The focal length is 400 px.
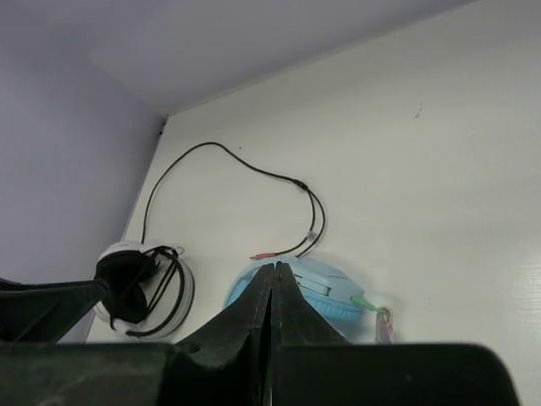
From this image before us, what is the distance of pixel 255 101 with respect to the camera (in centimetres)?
81.8

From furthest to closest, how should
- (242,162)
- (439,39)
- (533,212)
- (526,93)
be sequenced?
1. (242,162)
2. (439,39)
3. (526,93)
4. (533,212)

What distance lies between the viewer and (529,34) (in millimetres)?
499

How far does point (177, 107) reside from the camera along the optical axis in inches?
40.51

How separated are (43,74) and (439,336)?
912 millimetres

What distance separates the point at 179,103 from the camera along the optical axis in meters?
1.013

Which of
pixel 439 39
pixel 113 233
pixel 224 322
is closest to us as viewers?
pixel 224 322

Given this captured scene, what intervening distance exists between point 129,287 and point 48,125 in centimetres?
44.0

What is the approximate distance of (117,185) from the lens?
0.970 metres

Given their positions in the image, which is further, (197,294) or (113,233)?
(113,233)

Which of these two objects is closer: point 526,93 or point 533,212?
point 533,212

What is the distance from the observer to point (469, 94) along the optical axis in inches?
20.22

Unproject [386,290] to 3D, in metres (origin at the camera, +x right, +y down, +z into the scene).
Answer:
(0.137, 0.104, 0.461)

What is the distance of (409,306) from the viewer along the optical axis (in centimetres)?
43.5

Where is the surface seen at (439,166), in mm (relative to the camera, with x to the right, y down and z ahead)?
(213, -46, 492)

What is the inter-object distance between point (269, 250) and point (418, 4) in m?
0.452

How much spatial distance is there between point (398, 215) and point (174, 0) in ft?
1.835

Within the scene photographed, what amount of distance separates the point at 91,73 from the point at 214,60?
31.8 cm

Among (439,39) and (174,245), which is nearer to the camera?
(439,39)

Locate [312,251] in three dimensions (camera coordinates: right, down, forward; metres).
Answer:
(0.060, 0.068, 0.554)

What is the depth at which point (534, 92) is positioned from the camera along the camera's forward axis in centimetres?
45.9

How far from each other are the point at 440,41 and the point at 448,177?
0.240 meters

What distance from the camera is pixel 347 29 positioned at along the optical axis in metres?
0.700
